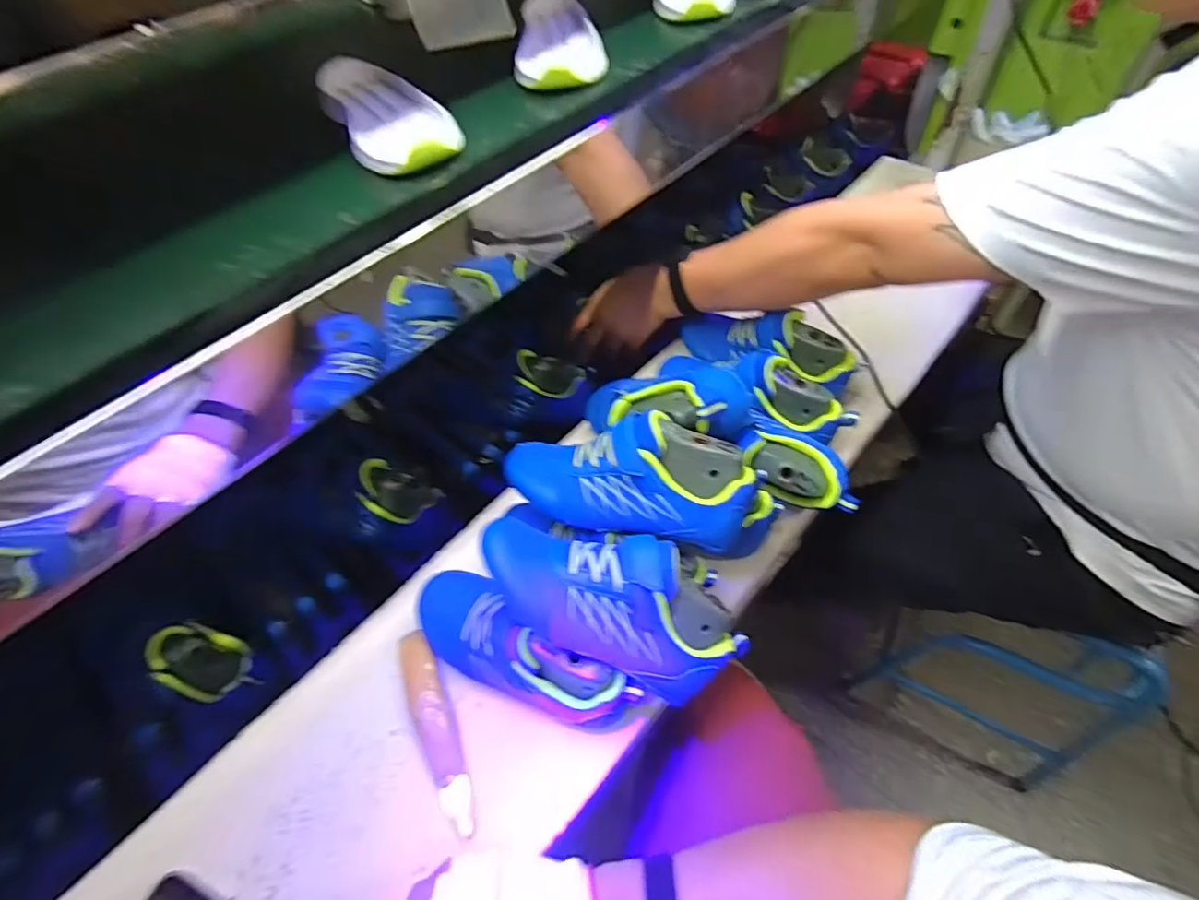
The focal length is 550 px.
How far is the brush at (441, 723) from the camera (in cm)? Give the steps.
Edge pixels: (407, 634), (468, 839)
Real span across the line of sight ≈ 18.1 cm
Span in pixels = √((468 - 407)² + (839 - 634)²) = 214 px
Depth = focal length · real span / span in pixels = 550 · 18.1 / 214 = 46.5 cm
